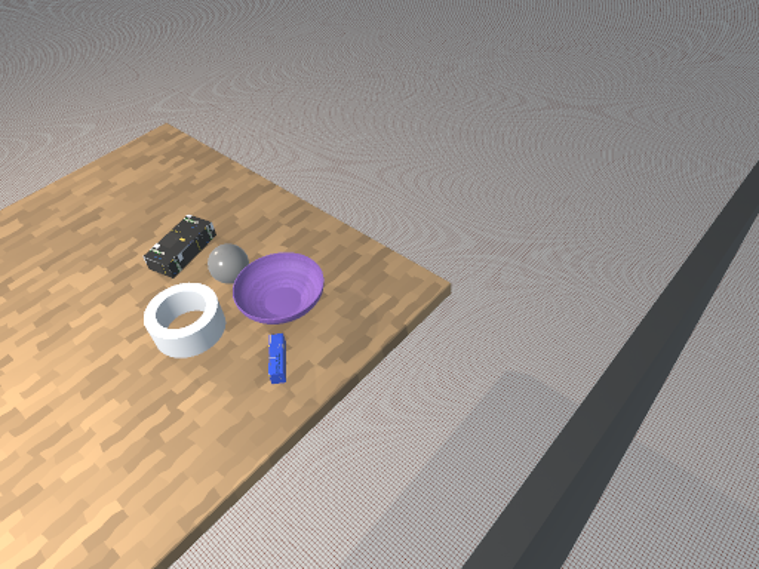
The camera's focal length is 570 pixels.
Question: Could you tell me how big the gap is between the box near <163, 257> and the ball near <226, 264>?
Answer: 62mm

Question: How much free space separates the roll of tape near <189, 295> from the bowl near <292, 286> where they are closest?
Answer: 23mm

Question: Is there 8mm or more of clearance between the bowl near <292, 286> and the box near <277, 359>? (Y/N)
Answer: Y

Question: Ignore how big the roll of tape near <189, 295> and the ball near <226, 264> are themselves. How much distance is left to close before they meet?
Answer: 31mm

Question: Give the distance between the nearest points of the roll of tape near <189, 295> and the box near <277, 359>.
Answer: 85mm

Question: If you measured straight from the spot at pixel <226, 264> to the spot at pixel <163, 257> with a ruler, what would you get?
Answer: 133mm

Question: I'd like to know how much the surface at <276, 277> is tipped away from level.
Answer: 29°

